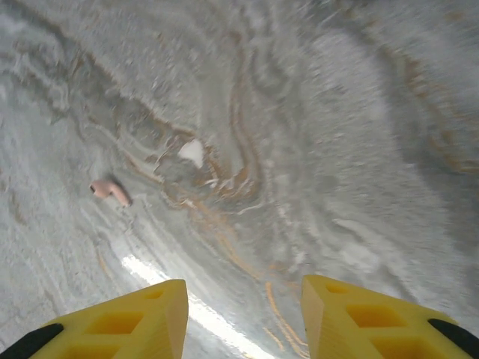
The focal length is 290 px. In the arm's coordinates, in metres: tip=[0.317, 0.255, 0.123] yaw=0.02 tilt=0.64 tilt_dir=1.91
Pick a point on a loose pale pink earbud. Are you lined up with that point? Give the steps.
Loose pale pink earbud: at (111, 191)
Spot straight below the gripper: (279, 254)
Error right in the picture ≈ -0.126 m
Error up in the picture ≈ 0.046 m
Picture right, in the arm's axes = (cos(yaw), sin(yaw)) = (cos(0.02), sin(0.02)) = (1.000, 0.020)
Picture up, in the arm's axes = (-sin(yaw), cos(yaw)) = (-0.020, 1.000)
Move = error right * picture right + error up * picture up = -0.126 * (1.000, 0.020) + 0.046 * (-0.020, 1.000) = (-0.127, 0.043) m
Target = tip + move = (0.317, 0.255) + (-0.127, 0.043) = (0.190, 0.298) m
Distance to move = sqrt((-0.127)^2 + 0.043^2) = 0.134 m
Lined up (within 0.02 m)? 0.134 >= 0.02, so no
